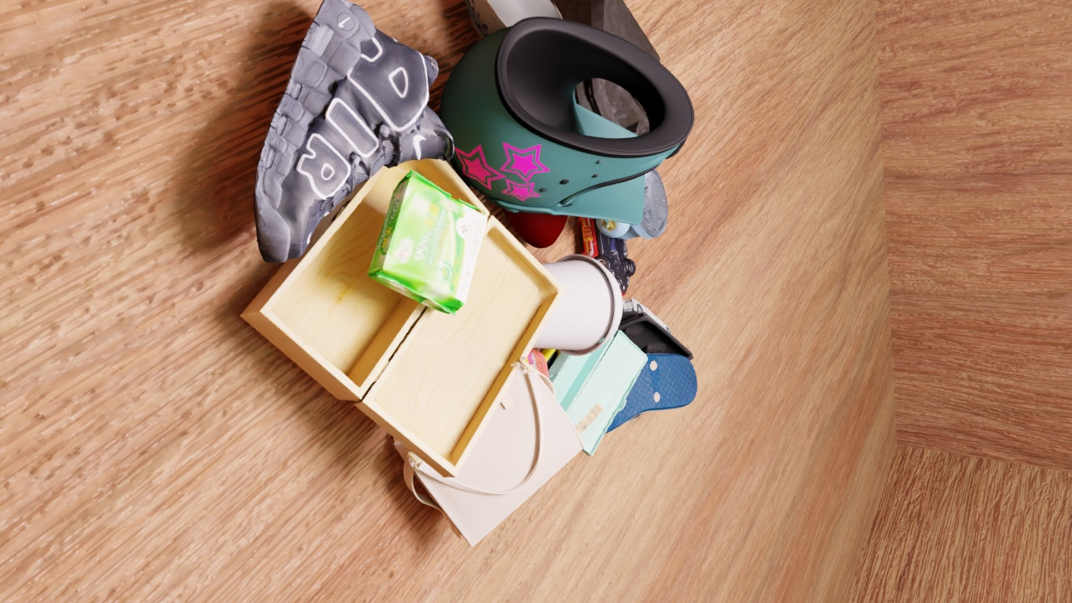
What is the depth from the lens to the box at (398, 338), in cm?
75.4
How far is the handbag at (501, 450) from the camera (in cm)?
85.3
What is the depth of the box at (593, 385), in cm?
108.3
